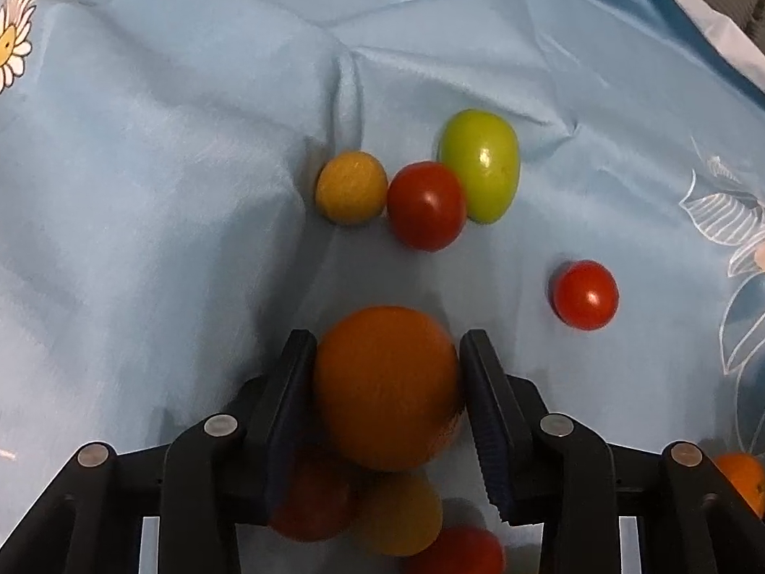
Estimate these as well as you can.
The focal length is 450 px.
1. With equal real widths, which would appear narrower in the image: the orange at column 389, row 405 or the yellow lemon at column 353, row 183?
the yellow lemon
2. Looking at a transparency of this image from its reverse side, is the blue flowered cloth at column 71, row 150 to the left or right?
right
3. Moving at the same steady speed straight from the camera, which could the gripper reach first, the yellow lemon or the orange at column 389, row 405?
the orange
